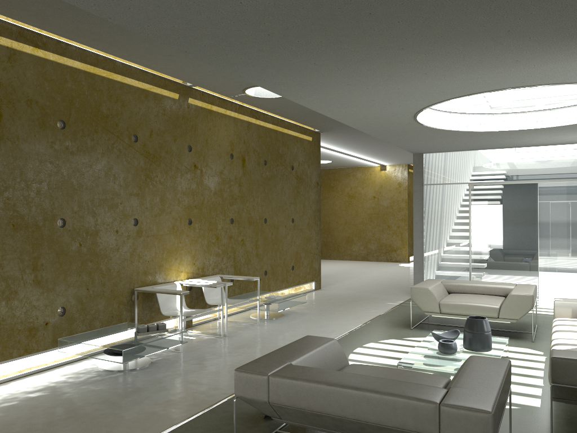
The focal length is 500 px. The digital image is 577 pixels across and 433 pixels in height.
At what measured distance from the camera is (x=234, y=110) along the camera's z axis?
7.80 m

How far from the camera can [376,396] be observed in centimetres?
261

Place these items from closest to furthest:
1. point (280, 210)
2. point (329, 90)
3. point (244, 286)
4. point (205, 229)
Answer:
point (329, 90), point (205, 229), point (244, 286), point (280, 210)

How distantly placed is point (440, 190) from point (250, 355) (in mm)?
5305

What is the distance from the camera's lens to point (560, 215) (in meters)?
8.21

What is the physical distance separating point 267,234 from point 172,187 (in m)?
2.51

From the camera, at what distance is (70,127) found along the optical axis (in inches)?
204

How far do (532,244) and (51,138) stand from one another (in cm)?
742

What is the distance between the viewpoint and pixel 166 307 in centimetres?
602

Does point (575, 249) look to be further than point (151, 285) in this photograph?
Yes

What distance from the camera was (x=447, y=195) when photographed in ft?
29.9

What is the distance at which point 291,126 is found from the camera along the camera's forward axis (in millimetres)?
9433

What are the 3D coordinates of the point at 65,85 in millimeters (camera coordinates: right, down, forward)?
(-2289, -1337, 5120)

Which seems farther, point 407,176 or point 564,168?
point 407,176

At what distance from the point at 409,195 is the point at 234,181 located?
10.4 meters

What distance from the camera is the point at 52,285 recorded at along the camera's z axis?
498cm

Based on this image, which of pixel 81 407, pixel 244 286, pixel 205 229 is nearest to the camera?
pixel 81 407

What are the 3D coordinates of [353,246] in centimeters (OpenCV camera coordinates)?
(227, 104, 1757)

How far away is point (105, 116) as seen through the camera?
219 inches

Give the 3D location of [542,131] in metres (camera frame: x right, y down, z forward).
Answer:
(3.55, -1.20, 7.00)

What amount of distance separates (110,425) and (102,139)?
3144 mm

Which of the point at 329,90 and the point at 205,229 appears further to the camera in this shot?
the point at 205,229

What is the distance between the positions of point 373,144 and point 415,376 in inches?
372
